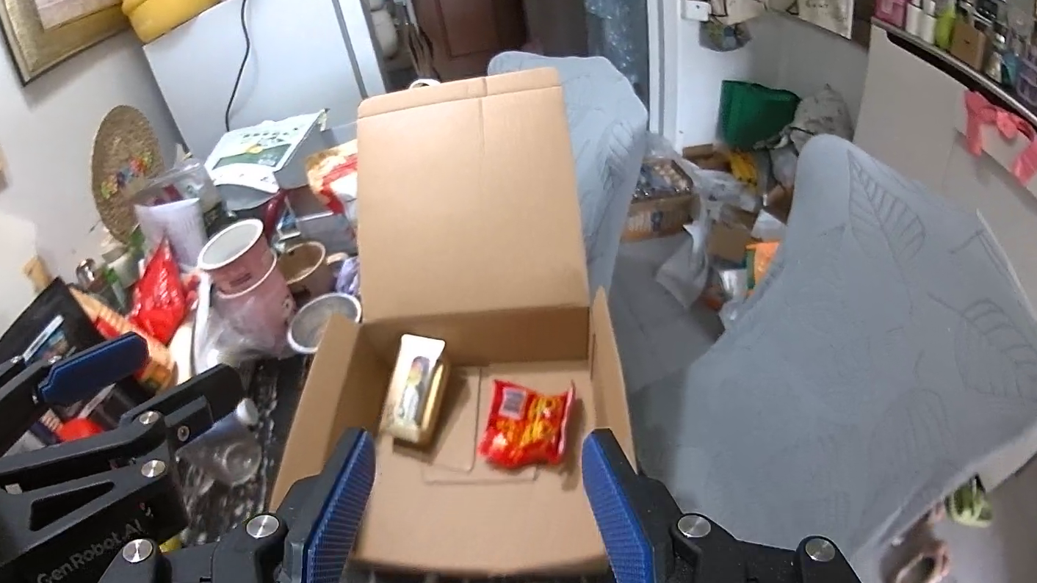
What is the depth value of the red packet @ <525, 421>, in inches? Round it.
17 in from the camera.
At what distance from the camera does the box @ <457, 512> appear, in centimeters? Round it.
It's roughly 39 cm from the lens.
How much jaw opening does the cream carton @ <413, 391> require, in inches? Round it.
Close to 2 in.
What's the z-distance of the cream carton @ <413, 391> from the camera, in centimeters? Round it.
Somewhere near 43 cm.
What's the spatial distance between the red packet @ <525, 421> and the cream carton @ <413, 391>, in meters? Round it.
Roughly 0.11 m in a straight line.
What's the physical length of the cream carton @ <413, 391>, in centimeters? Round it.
around 11 cm
